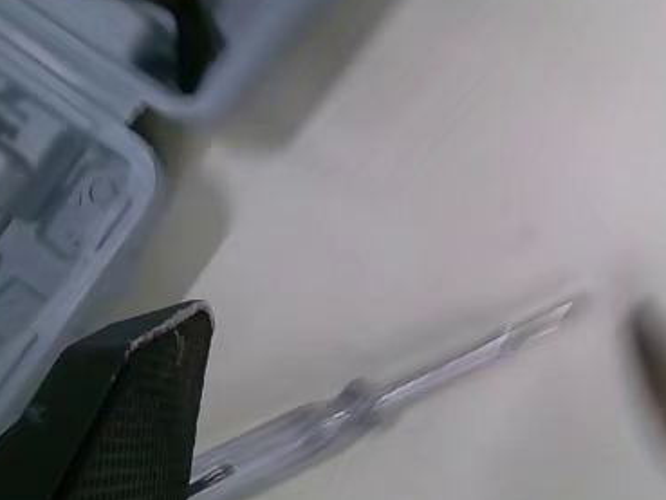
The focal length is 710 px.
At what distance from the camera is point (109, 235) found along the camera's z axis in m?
0.193

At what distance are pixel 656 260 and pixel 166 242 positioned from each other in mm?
132

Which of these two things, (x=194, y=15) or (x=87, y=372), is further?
(x=194, y=15)

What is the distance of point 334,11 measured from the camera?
197mm

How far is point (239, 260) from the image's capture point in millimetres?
199

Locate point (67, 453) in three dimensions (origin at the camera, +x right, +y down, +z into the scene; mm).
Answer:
(-23, 17, 62)

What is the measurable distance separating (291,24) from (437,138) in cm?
5.0

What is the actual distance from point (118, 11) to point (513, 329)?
0.453 feet

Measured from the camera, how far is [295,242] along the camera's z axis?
0.196m

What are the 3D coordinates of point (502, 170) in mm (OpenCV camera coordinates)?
(46, -22, 188)

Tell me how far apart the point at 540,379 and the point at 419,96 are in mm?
83

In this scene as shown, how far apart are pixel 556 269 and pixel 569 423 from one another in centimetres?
4.0

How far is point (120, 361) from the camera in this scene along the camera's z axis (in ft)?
0.239

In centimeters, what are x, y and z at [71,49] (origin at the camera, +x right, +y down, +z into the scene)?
(-7.2, -5.5, 20.1)

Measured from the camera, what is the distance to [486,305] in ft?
0.608

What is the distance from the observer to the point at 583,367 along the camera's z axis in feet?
0.586

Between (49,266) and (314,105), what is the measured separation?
0.278ft

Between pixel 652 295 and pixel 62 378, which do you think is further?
pixel 652 295

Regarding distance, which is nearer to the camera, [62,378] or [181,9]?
[62,378]

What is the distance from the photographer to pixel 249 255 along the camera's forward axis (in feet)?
0.650

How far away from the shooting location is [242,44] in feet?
0.633
